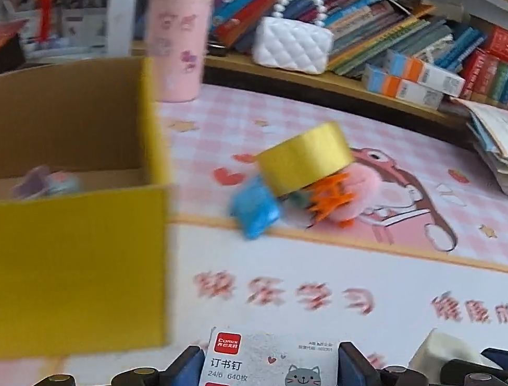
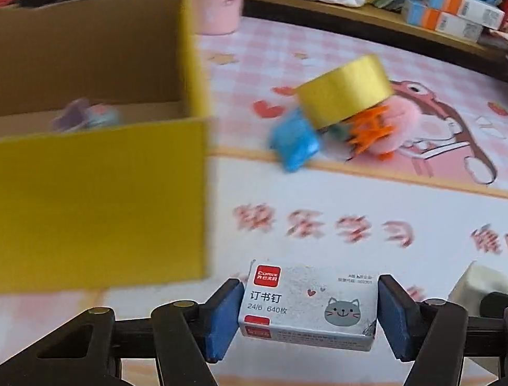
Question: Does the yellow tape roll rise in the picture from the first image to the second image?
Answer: yes

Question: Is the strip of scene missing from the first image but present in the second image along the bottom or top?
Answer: bottom

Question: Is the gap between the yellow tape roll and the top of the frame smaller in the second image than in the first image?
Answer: yes

